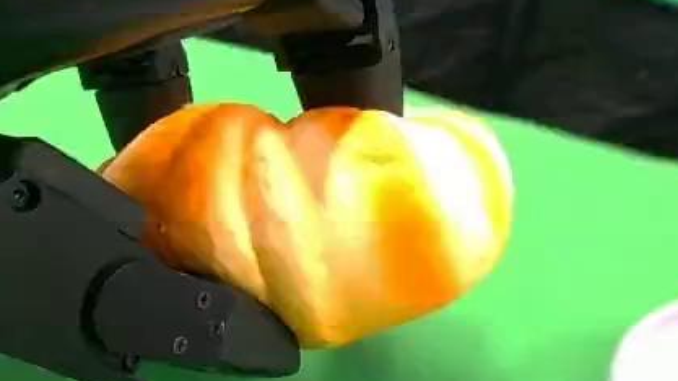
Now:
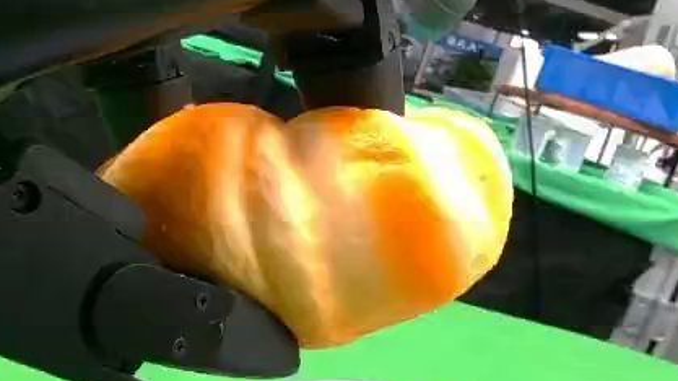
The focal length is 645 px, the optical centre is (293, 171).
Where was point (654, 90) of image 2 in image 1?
out of view
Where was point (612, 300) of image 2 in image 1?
out of view
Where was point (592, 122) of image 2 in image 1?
out of view
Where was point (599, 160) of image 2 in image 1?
out of view
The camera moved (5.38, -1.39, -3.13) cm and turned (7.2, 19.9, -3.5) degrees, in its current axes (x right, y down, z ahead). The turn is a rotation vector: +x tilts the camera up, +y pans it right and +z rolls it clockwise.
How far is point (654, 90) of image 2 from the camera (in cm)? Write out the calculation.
Match in image 1: out of view, so can't triangulate
Depth by eye: about 94.3 cm
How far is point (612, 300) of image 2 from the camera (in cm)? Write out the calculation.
Match in image 1: out of view, so can't triangulate
Depth by eye: about 92.4 cm
